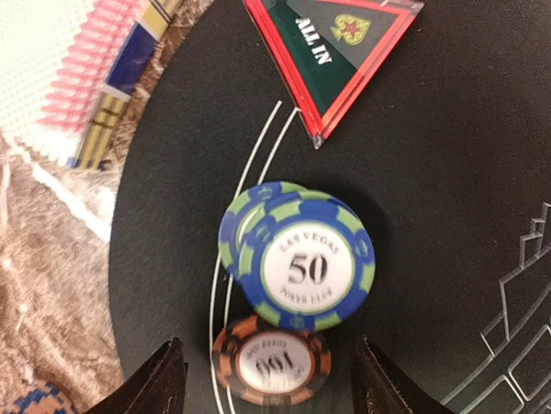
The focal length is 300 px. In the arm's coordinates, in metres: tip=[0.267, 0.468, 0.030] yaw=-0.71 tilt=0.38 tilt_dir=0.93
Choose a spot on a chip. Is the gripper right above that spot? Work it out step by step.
Chip: at (269, 366)
Spot straight below the gripper: (268, 357)
Error right in the picture ≈ 0.000 m
Error up in the picture ≈ -0.004 m
Picture right, in the arm's axes = (cos(yaw), sin(yaw)) = (cos(-0.71), sin(-0.71)) = (0.758, -0.652)
Picture up, in the arm's axes = (-sin(yaw), cos(yaw)) = (0.652, 0.758)
Move = error right * picture right + error up * picture up = 0.000 * (0.758, -0.652) + (-0.004) * (0.652, 0.758) = (-0.003, -0.003) m
Target = tip + move = (0.267, 0.468) + (-0.003, -0.003) = (0.264, 0.465) m
Distance to move = sqrt((-0.003)^2 + (-0.003)^2) = 0.004 m
Lined up (within 0.02 m)? 0.004 < 0.02, so yes
